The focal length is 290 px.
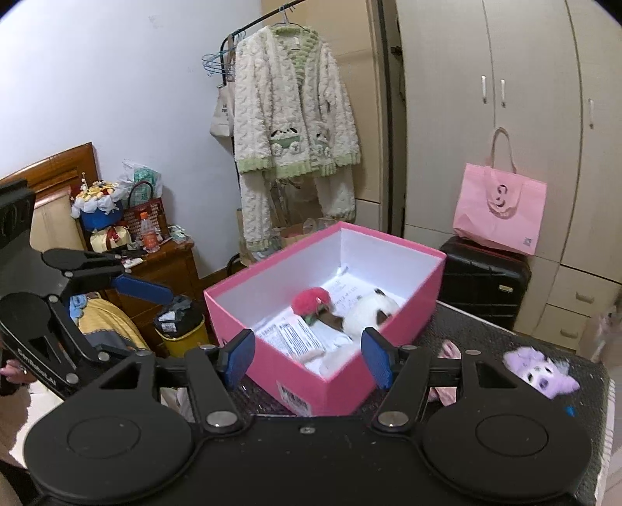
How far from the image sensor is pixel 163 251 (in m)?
1.103

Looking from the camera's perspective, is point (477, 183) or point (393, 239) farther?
point (477, 183)

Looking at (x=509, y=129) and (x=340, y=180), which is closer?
(x=509, y=129)

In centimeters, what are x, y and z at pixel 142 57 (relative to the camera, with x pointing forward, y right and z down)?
(96.7, -81.3, -105.6)

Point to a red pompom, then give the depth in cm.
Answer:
(311,302), 43.2 cm

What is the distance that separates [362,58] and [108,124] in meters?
1.213

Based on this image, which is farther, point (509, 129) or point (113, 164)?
point (113, 164)

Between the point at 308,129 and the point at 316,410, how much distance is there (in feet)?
3.470

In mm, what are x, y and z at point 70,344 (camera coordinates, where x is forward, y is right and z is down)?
(124, -138, 43)

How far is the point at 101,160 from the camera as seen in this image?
1.050m

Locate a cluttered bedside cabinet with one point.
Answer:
(163,265)

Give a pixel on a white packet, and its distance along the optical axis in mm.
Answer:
(295,339), 389 mm

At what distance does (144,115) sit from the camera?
44.08 inches

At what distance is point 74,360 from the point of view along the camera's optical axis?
121 mm

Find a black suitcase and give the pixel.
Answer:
[485, 284]

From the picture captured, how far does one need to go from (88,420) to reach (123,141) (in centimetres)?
149.6

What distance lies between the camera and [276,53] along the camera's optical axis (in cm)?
85.8

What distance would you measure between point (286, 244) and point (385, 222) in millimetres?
503

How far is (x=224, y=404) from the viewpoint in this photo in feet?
0.207

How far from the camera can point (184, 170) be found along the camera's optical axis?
1387 millimetres

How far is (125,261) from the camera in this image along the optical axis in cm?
101.4

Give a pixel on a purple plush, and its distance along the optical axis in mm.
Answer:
(540, 372), 261 mm

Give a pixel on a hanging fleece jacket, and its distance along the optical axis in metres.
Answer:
(291, 117), 0.980 metres
